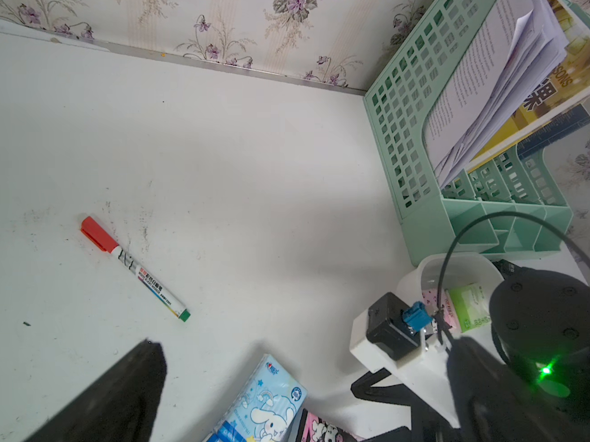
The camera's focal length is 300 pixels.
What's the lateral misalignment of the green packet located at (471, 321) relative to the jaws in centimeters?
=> 21.8 centimeters right
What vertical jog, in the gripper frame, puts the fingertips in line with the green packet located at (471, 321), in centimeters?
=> 25.1 centimeters down
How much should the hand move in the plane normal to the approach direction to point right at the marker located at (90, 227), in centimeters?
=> 22.2 centimeters left, 9.1 centimeters down
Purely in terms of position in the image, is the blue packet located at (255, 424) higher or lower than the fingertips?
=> lower
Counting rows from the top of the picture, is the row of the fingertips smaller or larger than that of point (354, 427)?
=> smaller
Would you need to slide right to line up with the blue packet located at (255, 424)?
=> no
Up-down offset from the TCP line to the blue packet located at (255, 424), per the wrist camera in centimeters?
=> 21.8 centimeters down
